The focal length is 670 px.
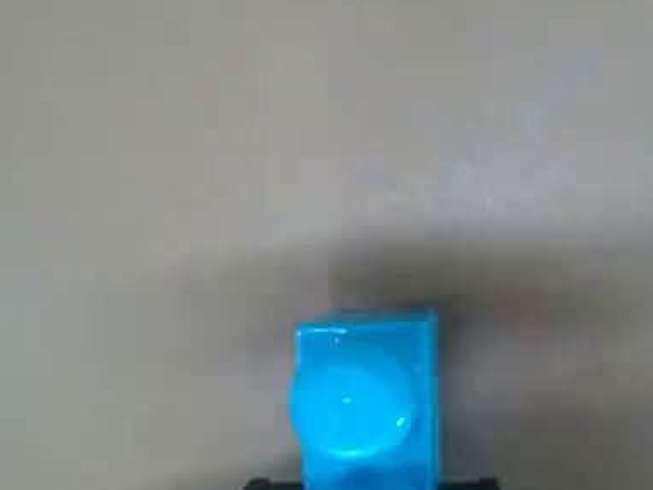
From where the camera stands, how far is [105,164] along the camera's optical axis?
20.7 cm

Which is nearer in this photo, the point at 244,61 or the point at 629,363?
the point at 629,363

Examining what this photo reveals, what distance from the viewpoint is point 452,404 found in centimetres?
18.4

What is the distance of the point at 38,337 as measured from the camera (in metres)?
0.211

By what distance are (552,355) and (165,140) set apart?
0.127 metres

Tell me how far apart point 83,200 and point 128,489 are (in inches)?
3.45

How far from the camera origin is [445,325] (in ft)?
0.606

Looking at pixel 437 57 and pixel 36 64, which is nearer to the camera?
pixel 437 57

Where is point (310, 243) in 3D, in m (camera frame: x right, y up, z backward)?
(-0.004, 0.000, -0.194)

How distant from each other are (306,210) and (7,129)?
94 millimetres

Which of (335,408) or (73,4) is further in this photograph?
(73,4)

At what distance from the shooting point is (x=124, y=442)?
0.673ft

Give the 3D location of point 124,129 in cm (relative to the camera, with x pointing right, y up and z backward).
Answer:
(-5.8, 3.3, -20.6)

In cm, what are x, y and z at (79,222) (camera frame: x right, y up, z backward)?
(-7.2, 0.6, -20.9)

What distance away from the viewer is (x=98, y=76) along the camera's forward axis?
20.8cm

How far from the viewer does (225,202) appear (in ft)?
0.653

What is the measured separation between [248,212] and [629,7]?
0.393 ft

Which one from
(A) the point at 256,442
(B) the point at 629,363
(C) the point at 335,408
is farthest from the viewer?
(A) the point at 256,442

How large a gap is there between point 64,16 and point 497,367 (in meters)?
0.161

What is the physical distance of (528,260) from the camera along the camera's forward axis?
0.180 m

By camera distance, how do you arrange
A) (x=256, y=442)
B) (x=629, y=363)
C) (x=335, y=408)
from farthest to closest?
(x=256, y=442) > (x=629, y=363) > (x=335, y=408)

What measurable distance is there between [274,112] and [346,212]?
0.035 metres

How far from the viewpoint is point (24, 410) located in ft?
0.696
